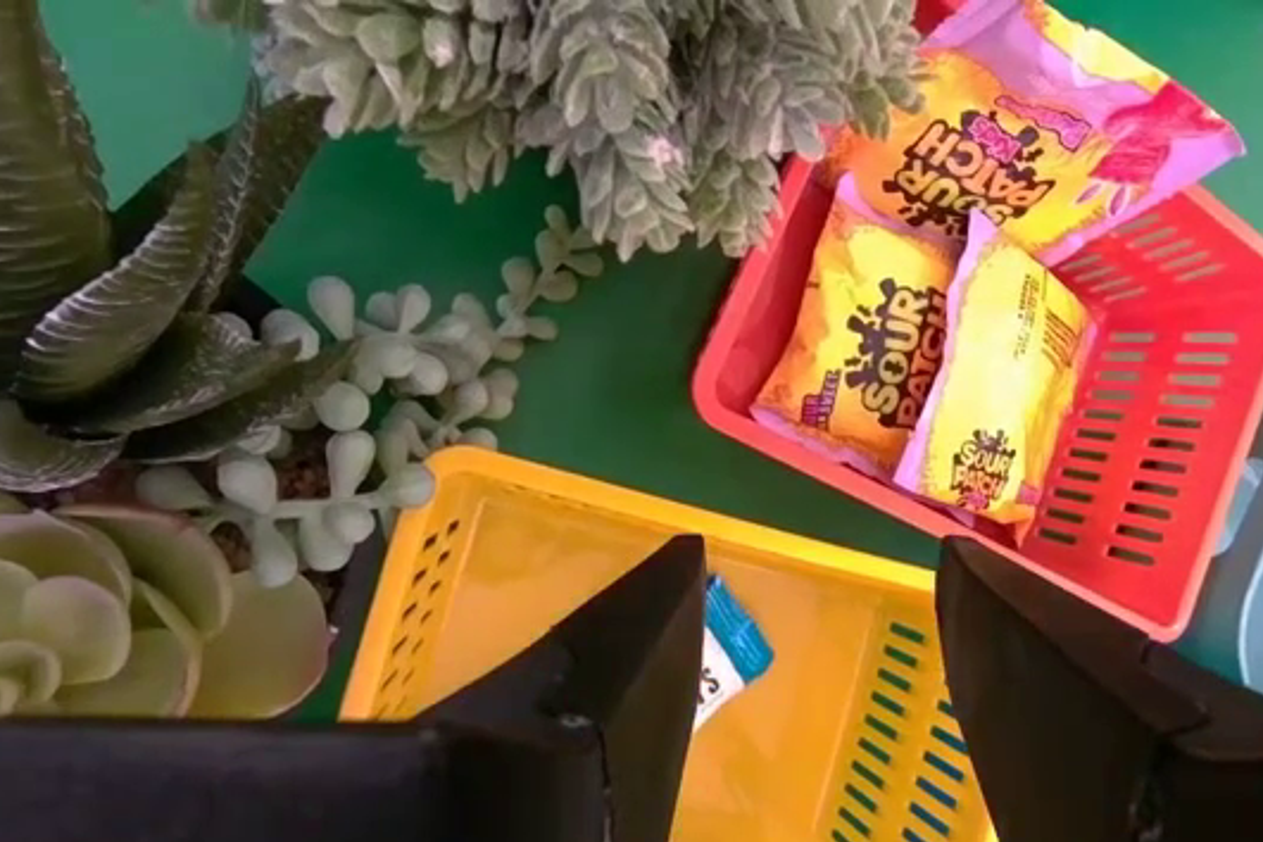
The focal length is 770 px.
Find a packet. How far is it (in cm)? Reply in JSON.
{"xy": [1057, 139], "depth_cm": 18.6}
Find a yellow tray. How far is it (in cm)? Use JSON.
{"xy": [828, 762], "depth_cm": 23.2}
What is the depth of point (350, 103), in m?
0.097
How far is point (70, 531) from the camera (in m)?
0.102
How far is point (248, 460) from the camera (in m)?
0.117
